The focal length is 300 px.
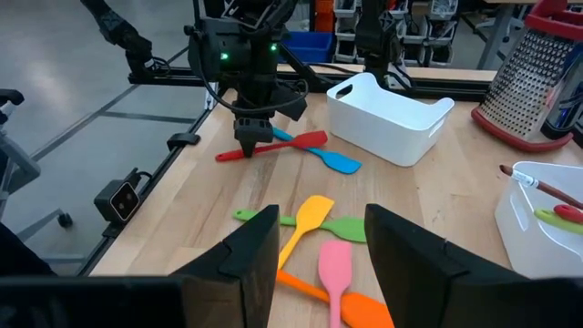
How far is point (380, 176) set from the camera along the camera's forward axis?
0.49m

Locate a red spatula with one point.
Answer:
[278, 144]

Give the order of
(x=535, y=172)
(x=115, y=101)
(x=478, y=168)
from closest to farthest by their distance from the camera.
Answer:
(x=535, y=172), (x=478, y=168), (x=115, y=101)

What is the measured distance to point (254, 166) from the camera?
0.52 metres

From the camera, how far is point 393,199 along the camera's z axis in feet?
1.49

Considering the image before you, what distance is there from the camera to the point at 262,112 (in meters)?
0.46

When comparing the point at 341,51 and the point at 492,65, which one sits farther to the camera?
the point at 492,65

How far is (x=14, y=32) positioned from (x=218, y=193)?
217.28 inches

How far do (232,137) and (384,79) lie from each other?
0.37 meters

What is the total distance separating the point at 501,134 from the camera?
539 millimetres

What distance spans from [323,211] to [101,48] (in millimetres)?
4326

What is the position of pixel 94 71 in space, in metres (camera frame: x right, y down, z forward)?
(-2.117, -1.009, 3.107)

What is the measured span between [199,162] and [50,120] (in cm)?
255.9

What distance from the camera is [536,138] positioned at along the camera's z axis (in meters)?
0.51

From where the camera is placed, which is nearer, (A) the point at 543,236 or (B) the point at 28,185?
(A) the point at 543,236

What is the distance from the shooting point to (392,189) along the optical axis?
46.8cm

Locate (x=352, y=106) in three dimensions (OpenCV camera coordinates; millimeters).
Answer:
(103, -105, 514)

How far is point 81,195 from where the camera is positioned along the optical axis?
1678mm
